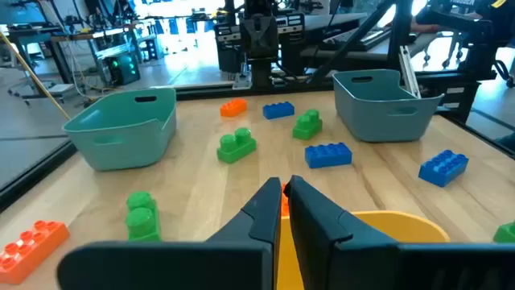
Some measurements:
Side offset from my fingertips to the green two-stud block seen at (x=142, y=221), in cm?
left 13.3 cm
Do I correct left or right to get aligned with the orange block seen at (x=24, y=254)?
left
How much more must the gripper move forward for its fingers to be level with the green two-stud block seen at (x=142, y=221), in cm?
13.0 cm
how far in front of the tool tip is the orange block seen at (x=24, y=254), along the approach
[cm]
10.8 cm
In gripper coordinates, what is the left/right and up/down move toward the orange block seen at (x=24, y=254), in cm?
left 24.4 cm, then down 13.2 cm
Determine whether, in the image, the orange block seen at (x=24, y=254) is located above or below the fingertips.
below
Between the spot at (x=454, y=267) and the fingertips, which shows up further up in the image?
the fingertips
